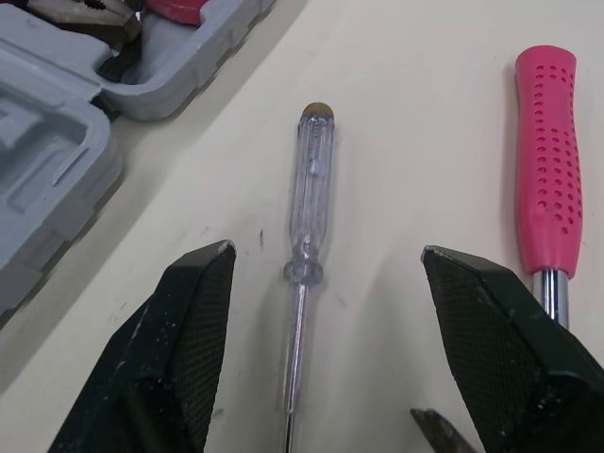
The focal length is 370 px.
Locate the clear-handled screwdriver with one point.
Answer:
(311, 180)

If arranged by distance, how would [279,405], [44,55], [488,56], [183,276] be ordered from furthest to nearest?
1. [488,56]
2. [44,55]
3. [279,405]
4. [183,276]

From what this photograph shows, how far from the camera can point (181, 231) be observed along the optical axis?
0.424ft

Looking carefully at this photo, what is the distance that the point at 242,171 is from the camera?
14.0 centimetres

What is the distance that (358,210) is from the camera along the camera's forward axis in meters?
0.14

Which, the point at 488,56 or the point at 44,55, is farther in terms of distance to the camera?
the point at 488,56

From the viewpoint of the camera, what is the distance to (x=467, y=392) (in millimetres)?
79

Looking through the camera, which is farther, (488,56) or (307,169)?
(488,56)

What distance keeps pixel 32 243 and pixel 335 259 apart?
0.09 metres

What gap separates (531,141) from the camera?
5.47 inches

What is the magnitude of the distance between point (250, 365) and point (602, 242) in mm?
135

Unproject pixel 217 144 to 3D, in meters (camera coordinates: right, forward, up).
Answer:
(-0.033, 0.143, 0.033)

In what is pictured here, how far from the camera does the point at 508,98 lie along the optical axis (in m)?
0.16

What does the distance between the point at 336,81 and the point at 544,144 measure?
3.37 inches

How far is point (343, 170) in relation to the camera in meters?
0.14

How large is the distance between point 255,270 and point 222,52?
0.09 meters

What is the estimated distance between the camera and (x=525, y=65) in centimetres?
15.5

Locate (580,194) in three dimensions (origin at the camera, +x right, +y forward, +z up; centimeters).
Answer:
(10.1, 13.1, 1.3)
